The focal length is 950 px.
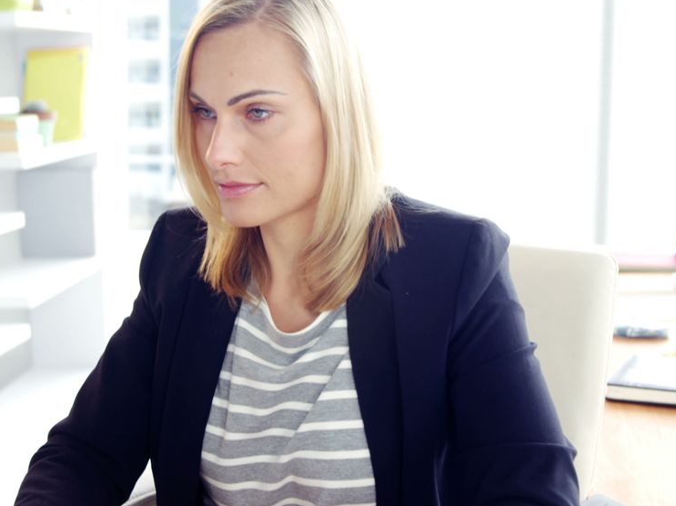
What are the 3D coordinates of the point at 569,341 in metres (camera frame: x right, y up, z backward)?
(0.33, -0.13, -1.36)

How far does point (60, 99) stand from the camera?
2.63 meters

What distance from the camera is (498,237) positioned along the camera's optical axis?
1.25 m

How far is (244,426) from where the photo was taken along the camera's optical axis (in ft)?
4.08

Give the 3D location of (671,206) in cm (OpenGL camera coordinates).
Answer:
(140, 19, -399)

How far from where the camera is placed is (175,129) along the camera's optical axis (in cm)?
133

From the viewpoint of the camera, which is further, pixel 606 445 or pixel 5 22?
pixel 5 22

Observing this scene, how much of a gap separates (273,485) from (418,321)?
0.93 ft

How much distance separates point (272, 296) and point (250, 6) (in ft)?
1.30

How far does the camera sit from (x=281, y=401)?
1.24 meters

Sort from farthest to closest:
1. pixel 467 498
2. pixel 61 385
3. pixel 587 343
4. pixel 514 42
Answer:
pixel 514 42, pixel 61 385, pixel 587 343, pixel 467 498

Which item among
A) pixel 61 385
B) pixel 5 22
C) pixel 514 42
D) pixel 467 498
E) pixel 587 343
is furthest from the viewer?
pixel 514 42

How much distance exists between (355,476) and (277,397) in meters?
0.14

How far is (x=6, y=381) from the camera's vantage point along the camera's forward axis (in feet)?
8.90

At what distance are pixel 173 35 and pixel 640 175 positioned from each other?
2105 millimetres

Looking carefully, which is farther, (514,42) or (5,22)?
(514,42)

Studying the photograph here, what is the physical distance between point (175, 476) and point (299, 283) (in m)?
0.30

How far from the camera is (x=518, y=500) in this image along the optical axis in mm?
1064

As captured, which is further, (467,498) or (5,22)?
(5,22)

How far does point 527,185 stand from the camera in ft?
13.5

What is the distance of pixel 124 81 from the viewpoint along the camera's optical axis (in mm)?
3820

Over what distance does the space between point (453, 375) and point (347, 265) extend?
0.20 metres

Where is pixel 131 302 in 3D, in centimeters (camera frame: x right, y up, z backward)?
(-85, -20, -391)
